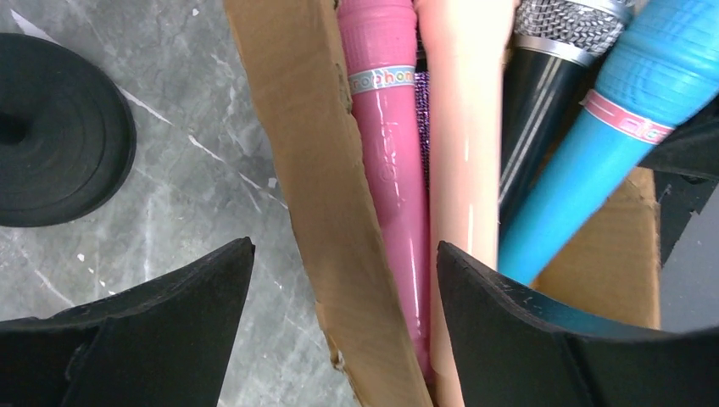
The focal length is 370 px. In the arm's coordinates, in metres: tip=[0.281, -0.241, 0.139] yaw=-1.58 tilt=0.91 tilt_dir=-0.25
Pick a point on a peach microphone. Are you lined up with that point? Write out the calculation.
Peach microphone: pixel (462, 153)
Where the gripper would land if it went straight down: (300, 226)
Gap right in the picture ≈ 0.057 m
Gap up in the picture ≈ 0.042 m
Picture right, in the arm's axes = (cos(yaw), sin(yaw)) = (cos(-1.58), sin(-1.58)) = (-0.009, -1.000)
Picture up, in the arm's axes = (-sin(yaw), cos(yaw)) = (1.000, -0.009)
Move = gap right × picture right + gap up × picture up = 0.057 × (-0.009, -1.000) + 0.042 × (1.000, -0.009) = (0.041, -0.057) m
New position = tip + move = (0.281, -0.241) + (0.041, -0.057) = (0.322, -0.298) m
Length of the move = √(0.041² + (-0.057)²) = 0.070 m
Lined up (within 0.02 m)? 0.070 ≥ 0.02, so no
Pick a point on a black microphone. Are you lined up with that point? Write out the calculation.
Black microphone: pixel (531, 110)
Where the gripper would land if it went straight down: (300, 226)
Gap right in the picture ≈ 0.096 m
Gap up in the picture ≈ 0.064 m
Picture right, in the arm's axes = (cos(yaw), sin(yaw)) = (cos(-1.58), sin(-1.58)) = (-0.009, -1.000)
Picture up, in the arm's axes = (-sin(yaw), cos(yaw)) = (1.000, -0.009)
Move = gap right × picture right + gap up × picture up = 0.096 × (-0.009, -1.000) + 0.064 × (1.000, -0.009) = (0.063, -0.097) m
New position = tip + move = (0.281, -0.241) + (0.063, -0.097) = (0.344, -0.338) m
Length of the move = √(0.063² + (-0.097)²) = 0.116 m
Lined up (within 0.02 m)? 0.116 ≥ 0.02, so no
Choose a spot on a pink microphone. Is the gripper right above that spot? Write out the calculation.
Pink microphone: pixel (394, 170)
Where the gripper would land if it went straight down: (300, 226)
Gap right in the picture ≈ 0.031 m
Gap up in the picture ≈ 0.034 m
Picture right, in the arm's axes = (cos(yaw), sin(yaw)) = (cos(-1.58), sin(-1.58)) = (-0.009, -1.000)
Picture up, in the arm's axes = (-sin(yaw), cos(yaw)) = (1.000, -0.009)
Move = gap right × picture right + gap up × picture up = 0.031 × (-0.009, -1.000) + 0.034 × (1.000, -0.009) = (0.034, -0.031) m
New position = tip + move = (0.281, -0.241) + (0.034, -0.031) = (0.315, -0.272) m
Length of the move = √(0.034² + (-0.031)²) = 0.046 m
Lined up (within 0.02 m)? 0.046 ≥ 0.02, so no
